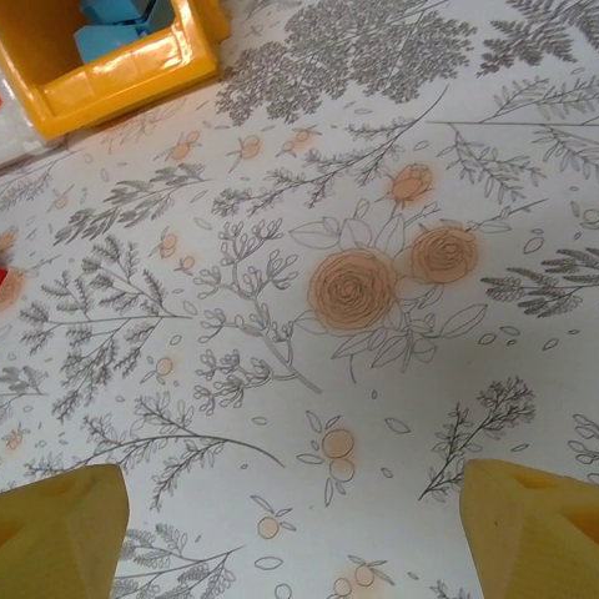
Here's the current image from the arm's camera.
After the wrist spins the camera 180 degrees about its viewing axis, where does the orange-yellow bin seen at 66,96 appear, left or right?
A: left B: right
B: right
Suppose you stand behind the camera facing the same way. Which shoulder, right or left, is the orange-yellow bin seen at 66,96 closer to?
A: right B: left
B: left
